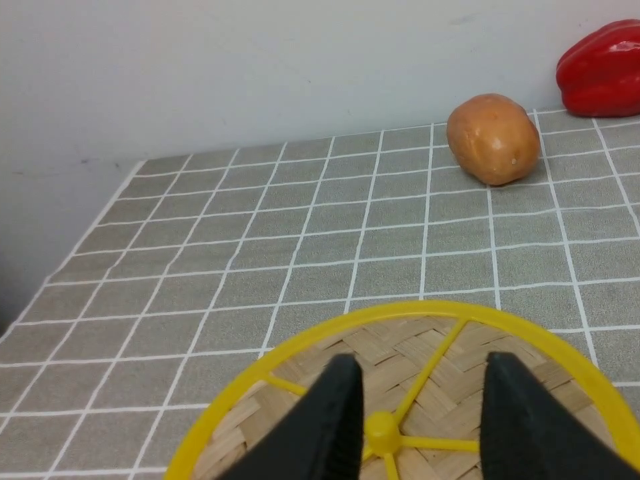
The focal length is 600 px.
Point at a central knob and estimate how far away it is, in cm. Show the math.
Location: (381, 425)
Edge pixels: (376, 412), (388, 453)
Apparent size = √((388 − 376)² + (453 − 412)²) = 43 px
Physical size ≈ 1.7 cm
Depth = focal length × physical size / apparent size = 600 × 1.7 / 43 = 23.7 cm
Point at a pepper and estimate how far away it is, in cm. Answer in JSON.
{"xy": [612, 69], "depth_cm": 47.4}
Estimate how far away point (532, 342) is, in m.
0.30
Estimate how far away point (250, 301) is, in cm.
39.1
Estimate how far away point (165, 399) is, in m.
0.34
